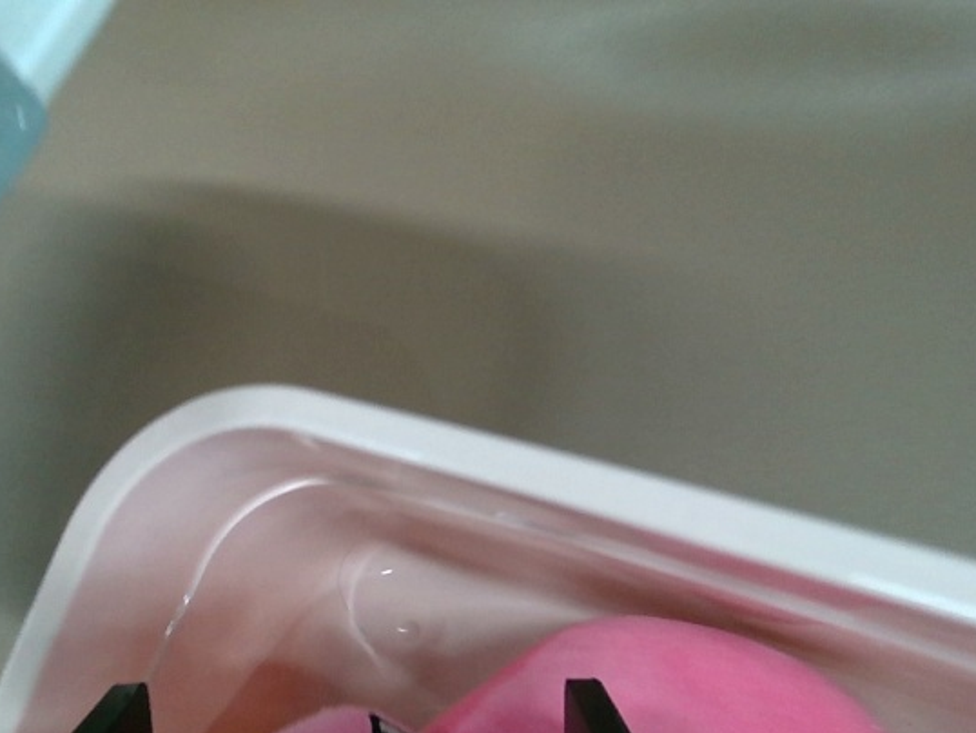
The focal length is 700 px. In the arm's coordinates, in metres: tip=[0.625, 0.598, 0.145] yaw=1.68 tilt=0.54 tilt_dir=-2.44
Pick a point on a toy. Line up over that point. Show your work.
Toy: at (692, 710)
Spot straight below the gripper: (474, 684)
Error right in the picture: about 0.075 m
Error up in the picture: about -0.006 m
Picture right, in the arm's axes = (cos(yaw), sin(yaw)) = (cos(1.68), sin(1.68)) = (-0.109, 0.994)
Picture up, in the arm's axes = (-sin(yaw), cos(yaw)) = (-0.994, -0.109)
Move = error right * picture right + error up * picture up = 0.075 * (-0.109, 0.994) + (-0.006) * (-0.994, -0.109) = (-0.002, 0.075) m
Goal = tip + move = (0.625, 0.598) + (-0.002, 0.075) = (0.623, 0.673) m
Distance to move = sqrt((-0.002)^2 + 0.075^2) = 0.075 m
Lined up before moving (within 0.02 m)? 0.075 >= 0.02, so no
